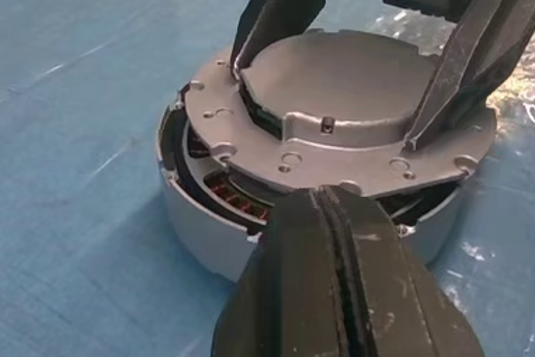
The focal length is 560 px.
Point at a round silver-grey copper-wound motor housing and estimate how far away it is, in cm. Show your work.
Pixel: (318, 113)
Opposite edges: (160, 165), (493, 135)
Apparent span = √((493 - 160)² + (165 - 135)²) = 334 px
Physical span ≈ 9.2 cm
Distance from the camera = focal length × physical span / apparent span = 560 × 9.2 / 334 = 15.4 cm
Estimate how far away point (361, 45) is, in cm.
17.8
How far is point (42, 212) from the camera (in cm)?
18.7
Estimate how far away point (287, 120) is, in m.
0.149
